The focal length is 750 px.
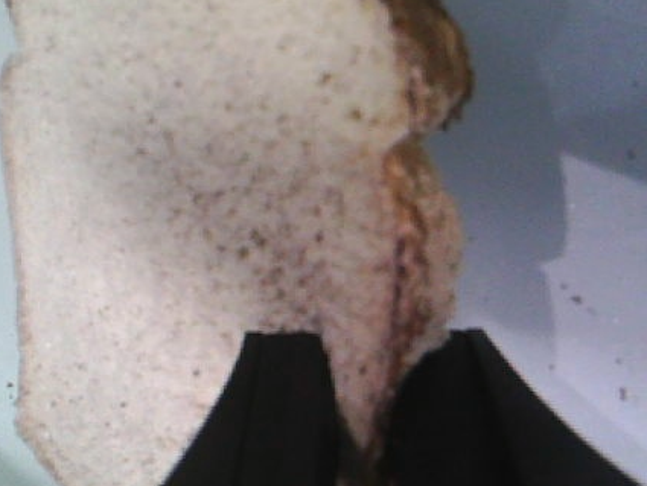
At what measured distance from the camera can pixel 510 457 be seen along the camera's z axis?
8.0 cm

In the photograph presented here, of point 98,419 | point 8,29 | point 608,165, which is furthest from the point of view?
point 8,29

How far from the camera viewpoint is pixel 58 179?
0.489 ft

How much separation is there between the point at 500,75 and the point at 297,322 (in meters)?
0.05

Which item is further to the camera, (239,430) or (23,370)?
(23,370)

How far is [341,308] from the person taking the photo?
0.350ft

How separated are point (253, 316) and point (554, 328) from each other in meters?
0.05

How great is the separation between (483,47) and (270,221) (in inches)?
1.90

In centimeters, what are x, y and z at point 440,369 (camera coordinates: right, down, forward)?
(1.5, 1.6, 9.9)

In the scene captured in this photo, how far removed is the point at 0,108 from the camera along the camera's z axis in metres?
0.15

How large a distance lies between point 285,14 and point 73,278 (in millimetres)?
79

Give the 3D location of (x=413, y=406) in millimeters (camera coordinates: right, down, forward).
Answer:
(11, 20, 96)

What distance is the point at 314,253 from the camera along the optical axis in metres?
0.11

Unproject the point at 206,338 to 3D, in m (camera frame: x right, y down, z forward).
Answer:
(-0.020, 0.017, 0.133)

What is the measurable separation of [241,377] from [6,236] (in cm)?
13.9

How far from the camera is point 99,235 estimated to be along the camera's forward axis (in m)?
0.15

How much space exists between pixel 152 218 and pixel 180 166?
14mm

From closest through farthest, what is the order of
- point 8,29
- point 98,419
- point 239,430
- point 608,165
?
point 239,430, point 608,165, point 98,419, point 8,29

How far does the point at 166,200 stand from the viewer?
0.427 feet

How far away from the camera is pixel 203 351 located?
13.5cm

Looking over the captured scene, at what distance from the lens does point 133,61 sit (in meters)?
0.12

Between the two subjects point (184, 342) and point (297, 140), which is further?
point (184, 342)

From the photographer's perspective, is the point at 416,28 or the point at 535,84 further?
the point at 535,84
